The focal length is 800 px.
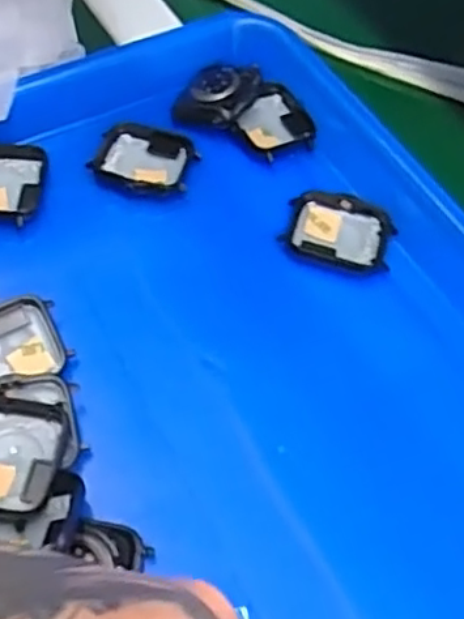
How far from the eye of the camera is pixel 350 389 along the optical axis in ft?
1.110

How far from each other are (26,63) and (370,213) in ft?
0.591

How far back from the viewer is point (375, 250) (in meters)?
0.360

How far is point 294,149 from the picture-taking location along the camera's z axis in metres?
0.387

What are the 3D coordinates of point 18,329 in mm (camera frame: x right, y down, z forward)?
(-88, 8, 323)

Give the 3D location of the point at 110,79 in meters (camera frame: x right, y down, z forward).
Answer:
(-0.061, -0.117, 0.389)

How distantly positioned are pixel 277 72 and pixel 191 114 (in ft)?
0.171

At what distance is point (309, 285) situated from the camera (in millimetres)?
352

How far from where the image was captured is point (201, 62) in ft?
1.333

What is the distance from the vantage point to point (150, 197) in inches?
14.39

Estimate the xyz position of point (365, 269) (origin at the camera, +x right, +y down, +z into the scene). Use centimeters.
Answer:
(5.7, -1.9, 35.4)

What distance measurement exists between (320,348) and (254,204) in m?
0.073

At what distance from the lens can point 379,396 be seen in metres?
0.337

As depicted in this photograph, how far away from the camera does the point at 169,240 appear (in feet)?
1.188

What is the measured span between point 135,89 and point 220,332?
0.139m

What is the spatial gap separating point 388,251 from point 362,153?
55 millimetres

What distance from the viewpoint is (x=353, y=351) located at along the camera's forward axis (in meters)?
0.342
